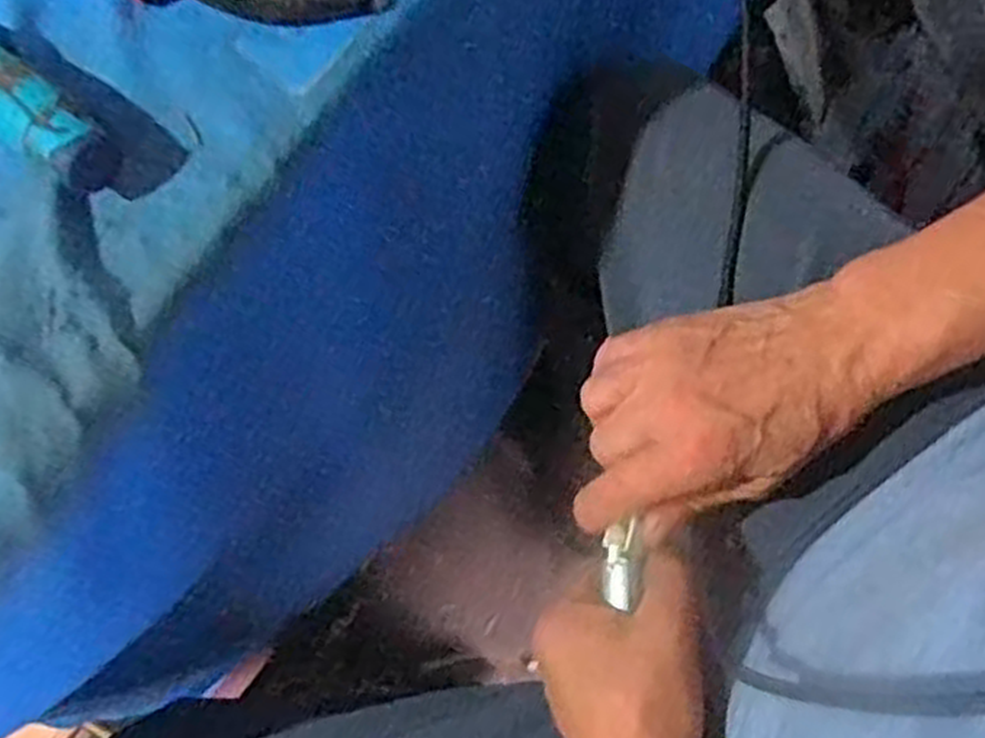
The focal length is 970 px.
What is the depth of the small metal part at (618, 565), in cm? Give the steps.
Edge pixels: (622, 521), (622, 613)
True size ≈ 4.0 cm
Size in pixels = 613 - 521 = 92 px
Depth = focal length * true size / size in pixels = 970 * 4.0 / 92 = 42.2 cm
